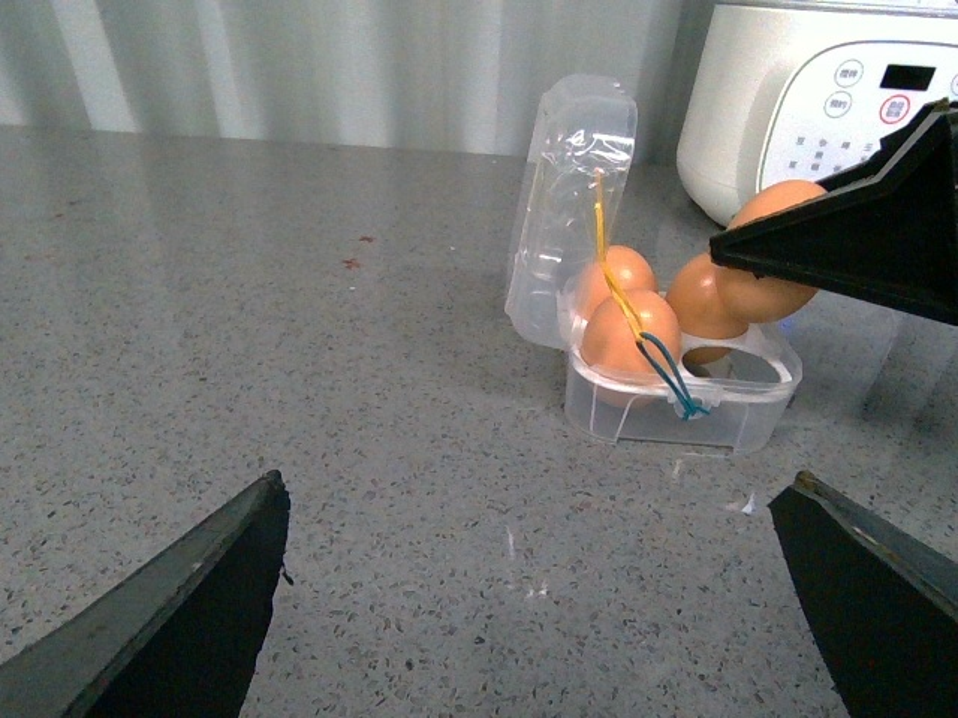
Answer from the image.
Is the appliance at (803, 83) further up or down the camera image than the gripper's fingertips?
In the camera image, the appliance at (803, 83) appears further up.
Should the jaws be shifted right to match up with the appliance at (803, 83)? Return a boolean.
True
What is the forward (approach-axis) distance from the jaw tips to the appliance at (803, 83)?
The approach depth from the fingertips to the appliance at (803, 83) is about 36.6 cm.
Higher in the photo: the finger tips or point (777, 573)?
The finger tips are higher in the photo.
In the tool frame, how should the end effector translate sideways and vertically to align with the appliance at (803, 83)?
The sideways and vertical offset from the gripper's axis to the appliance at (803, 83) is 21.2 cm to the right and 3.6 cm up.
